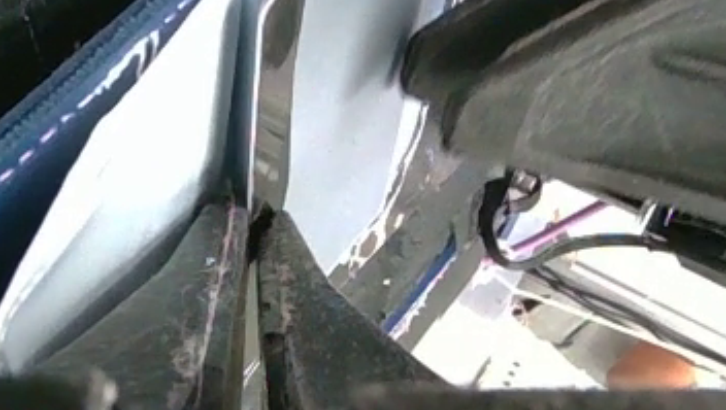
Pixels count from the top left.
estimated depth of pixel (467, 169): 0.379 meters
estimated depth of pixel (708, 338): 0.827 meters
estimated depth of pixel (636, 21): 0.141 meters
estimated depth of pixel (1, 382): 0.033 meters
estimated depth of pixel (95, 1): 0.100 meters
